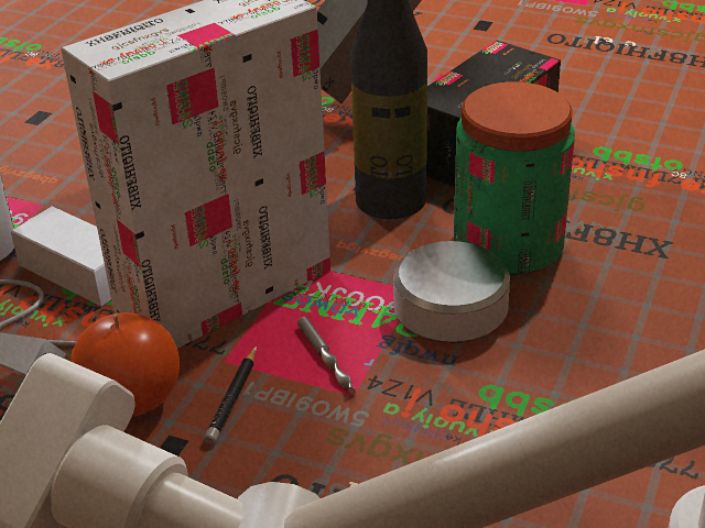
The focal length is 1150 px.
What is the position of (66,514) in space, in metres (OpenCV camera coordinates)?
(-0.151, 0.133, 0.617)

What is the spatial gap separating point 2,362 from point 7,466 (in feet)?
0.22

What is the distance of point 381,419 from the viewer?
30.28 inches

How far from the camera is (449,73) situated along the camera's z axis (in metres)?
1.01

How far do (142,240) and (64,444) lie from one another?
18.0cm

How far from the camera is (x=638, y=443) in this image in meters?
0.53

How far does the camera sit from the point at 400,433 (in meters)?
0.76

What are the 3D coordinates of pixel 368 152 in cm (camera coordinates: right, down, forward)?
(1.3, -8.9, 92.3)

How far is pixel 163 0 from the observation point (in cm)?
131.5

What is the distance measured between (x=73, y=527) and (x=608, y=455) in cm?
28.7

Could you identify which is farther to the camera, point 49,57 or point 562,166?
point 49,57

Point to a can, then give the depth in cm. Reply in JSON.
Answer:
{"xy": [451, 292], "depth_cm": 81.9}

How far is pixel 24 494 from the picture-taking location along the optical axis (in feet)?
2.03

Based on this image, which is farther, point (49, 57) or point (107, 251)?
point (49, 57)

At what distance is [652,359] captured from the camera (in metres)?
0.81

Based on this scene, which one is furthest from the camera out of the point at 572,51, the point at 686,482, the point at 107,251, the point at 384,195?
the point at 572,51

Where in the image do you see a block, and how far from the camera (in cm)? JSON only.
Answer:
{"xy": [64, 253], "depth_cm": 87.2}

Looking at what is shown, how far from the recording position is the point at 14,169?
3.393 feet

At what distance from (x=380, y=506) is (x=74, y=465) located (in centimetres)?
16.8
